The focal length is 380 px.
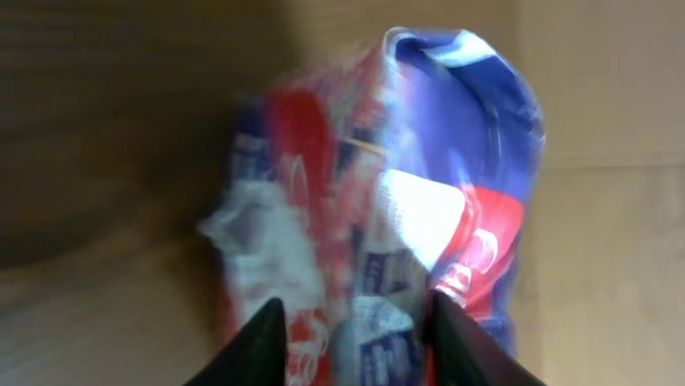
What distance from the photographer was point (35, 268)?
0.398 feet

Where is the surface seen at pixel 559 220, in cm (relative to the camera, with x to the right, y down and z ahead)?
(30.6, 3.9, 52.9)

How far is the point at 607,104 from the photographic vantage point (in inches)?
18.31

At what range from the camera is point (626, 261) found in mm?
495

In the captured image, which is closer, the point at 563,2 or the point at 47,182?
the point at 47,182

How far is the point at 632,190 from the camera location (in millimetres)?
472

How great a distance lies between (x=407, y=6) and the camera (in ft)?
0.924

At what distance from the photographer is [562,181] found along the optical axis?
0.515 metres

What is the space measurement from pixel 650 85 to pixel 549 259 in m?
0.258

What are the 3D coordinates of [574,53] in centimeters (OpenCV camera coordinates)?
(29.5, -17.7, 47.2)

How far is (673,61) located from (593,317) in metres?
0.346

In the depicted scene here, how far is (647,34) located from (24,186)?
1.899 feet

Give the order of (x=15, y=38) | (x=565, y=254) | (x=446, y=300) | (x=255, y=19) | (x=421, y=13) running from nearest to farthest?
(x=446, y=300) < (x=15, y=38) < (x=255, y=19) < (x=421, y=13) < (x=565, y=254)

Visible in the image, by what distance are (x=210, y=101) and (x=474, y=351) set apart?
14.5 cm

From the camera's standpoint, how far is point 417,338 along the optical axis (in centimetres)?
8.5

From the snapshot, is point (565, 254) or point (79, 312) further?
point (565, 254)

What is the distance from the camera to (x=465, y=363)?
0.063 meters

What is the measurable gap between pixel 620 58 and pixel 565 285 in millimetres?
312

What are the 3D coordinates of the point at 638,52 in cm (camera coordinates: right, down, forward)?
(35.0, -16.6, 43.8)

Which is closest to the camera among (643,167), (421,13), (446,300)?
(446,300)

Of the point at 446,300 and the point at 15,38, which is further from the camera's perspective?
the point at 15,38

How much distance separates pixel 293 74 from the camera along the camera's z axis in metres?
0.200

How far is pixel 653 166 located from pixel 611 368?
29.7 centimetres
